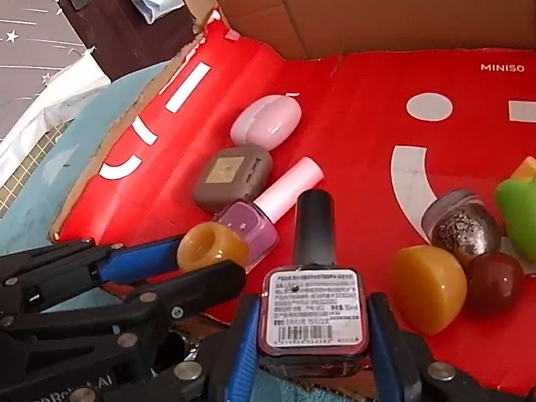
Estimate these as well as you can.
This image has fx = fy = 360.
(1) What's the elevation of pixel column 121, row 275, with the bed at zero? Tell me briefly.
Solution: It's 4.8cm up.
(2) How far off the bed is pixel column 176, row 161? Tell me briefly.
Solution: It's 2.0cm up.
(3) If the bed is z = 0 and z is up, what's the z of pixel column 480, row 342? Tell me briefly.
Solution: It's 0.0cm up.
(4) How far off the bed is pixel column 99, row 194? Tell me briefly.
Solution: It's 4.7cm up.
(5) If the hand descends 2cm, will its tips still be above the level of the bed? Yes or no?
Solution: Yes.
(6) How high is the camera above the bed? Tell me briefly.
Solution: It's 15.8cm up.
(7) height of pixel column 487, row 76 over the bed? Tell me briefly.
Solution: Its height is 0.0cm.
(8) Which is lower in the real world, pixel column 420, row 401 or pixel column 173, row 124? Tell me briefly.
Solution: Pixel column 173, row 124 is lower.
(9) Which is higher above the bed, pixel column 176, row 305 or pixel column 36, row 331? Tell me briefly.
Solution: It's pixel column 36, row 331.
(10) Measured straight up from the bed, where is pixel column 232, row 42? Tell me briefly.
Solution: It's 4.0cm up.
